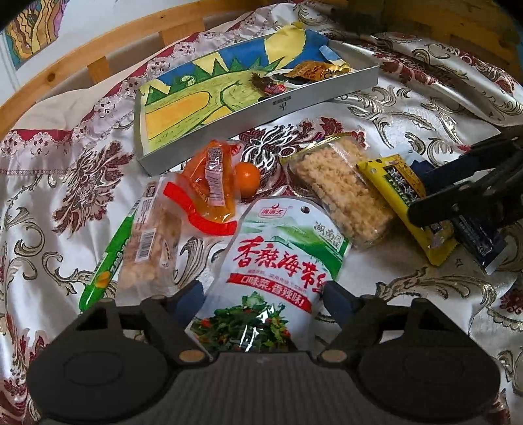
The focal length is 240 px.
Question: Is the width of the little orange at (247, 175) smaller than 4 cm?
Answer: yes

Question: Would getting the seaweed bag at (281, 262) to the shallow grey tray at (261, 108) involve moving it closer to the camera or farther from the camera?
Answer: farther

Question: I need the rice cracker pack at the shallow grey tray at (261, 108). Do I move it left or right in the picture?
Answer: left

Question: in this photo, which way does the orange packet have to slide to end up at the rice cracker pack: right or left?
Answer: right

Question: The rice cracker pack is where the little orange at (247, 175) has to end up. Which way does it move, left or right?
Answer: right

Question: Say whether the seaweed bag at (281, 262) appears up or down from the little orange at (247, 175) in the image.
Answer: down

